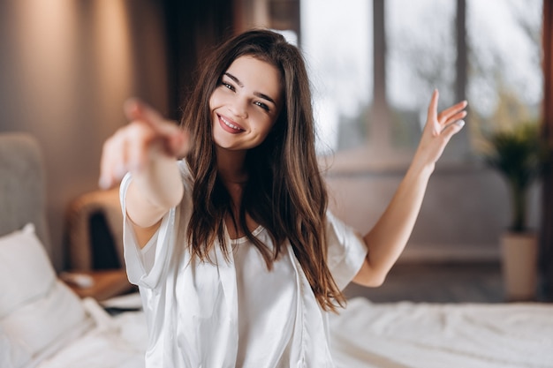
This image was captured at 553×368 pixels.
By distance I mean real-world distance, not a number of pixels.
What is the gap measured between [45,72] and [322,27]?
3076 mm

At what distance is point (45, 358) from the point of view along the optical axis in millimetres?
1808

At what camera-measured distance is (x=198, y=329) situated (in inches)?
51.9

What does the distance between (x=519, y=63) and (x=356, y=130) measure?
4.95 ft

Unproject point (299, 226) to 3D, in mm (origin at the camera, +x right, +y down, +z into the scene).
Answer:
(54, 98, 1435)

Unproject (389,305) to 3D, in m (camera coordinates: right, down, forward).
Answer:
(0.43, 0.46, 2.37)

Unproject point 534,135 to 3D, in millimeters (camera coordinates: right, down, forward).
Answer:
(1823, -344, 4414)

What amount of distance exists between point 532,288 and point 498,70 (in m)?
2.00

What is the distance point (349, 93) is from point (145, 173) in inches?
187

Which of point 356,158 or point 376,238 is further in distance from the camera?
point 356,158

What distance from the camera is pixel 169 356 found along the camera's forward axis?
1336mm

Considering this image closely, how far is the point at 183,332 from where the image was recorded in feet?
4.34

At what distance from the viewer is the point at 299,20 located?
5566 millimetres

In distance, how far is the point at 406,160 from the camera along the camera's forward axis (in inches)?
218

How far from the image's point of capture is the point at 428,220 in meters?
5.51

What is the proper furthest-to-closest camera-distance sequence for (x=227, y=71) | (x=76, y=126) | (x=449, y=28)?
(x=449, y=28)
(x=76, y=126)
(x=227, y=71)

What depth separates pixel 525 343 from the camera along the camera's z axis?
73.5 inches

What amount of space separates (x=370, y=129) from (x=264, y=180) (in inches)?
165

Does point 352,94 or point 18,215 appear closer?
point 18,215

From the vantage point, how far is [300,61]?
1408 millimetres

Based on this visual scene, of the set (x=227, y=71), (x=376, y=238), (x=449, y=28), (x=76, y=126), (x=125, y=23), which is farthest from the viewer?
(x=449, y=28)

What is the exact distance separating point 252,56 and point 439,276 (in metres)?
4.00
